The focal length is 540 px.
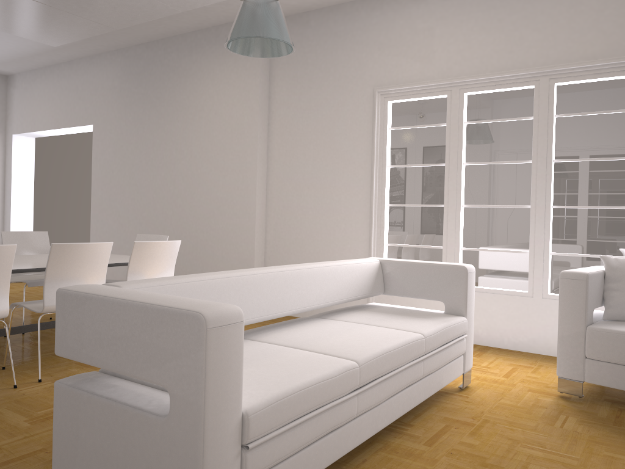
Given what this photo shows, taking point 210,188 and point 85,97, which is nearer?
point 210,188

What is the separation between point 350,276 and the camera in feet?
11.7

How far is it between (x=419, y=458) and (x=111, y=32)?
6579mm

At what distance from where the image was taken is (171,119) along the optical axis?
7170 mm

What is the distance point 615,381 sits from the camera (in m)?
3.38

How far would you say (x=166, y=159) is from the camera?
7.21 m

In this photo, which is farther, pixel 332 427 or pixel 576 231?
pixel 576 231

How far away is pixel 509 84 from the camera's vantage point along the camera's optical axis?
493 centimetres

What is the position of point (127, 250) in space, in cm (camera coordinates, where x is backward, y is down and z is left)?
(-765, 39, 261)

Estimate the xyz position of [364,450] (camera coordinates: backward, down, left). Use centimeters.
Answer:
(-268, 112, -26)

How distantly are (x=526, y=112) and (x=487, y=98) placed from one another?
1.25ft

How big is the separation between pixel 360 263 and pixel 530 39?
272 cm

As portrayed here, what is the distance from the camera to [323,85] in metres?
6.05

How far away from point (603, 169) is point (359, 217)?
233cm

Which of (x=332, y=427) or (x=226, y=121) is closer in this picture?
(x=332, y=427)

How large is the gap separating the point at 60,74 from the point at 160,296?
8023mm

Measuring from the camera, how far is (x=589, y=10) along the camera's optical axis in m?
4.56

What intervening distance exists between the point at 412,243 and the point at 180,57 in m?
3.97

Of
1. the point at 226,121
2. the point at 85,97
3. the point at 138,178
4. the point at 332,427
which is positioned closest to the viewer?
the point at 332,427

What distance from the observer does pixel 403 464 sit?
2.53 meters

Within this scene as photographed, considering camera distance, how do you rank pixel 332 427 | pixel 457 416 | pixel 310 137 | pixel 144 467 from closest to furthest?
1. pixel 144 467
2. pixel 332 427
3. pixel 457 416
4. pixel 310 137

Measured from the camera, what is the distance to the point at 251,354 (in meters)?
2.41

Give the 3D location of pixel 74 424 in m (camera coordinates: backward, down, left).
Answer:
(-1.97, 0.73, 0.87)
